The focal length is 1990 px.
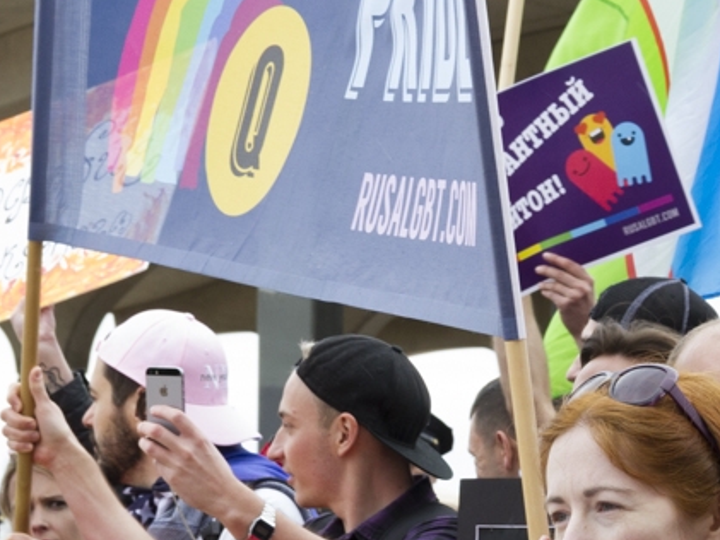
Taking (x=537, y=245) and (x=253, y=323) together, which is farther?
(x=253, y=323)

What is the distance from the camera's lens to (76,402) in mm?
5845

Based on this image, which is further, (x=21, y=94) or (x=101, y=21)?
(x=21, y=94)

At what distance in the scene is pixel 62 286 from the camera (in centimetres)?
533

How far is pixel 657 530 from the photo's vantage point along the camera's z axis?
289 cm

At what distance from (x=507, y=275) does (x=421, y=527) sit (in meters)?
1.34

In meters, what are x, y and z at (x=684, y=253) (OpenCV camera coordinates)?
(1.01, -0.05, 6.13)

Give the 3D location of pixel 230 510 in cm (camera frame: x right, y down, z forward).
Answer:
(-25, 46, 386)

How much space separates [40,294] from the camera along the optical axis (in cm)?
388

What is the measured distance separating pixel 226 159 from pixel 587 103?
5.66 ft

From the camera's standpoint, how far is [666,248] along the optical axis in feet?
20.0

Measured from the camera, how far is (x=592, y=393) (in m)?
3.02

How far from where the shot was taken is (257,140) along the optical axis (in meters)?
3.62

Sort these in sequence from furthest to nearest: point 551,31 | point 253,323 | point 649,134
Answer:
point 253,323 → point 551,31 → point 649,134

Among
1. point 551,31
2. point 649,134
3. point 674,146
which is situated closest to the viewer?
point 649,134

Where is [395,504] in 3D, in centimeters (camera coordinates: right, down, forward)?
(8, 53, 446)

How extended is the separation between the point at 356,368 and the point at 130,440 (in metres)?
1.14

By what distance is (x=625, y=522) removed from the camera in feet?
9.51

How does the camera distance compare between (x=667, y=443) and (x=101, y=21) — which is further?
(x=101, y=21)

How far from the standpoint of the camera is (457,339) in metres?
31.1

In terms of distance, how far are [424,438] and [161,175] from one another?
4.02 feet

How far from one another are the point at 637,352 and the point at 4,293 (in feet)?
6.22

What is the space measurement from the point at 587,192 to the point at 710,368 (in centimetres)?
135
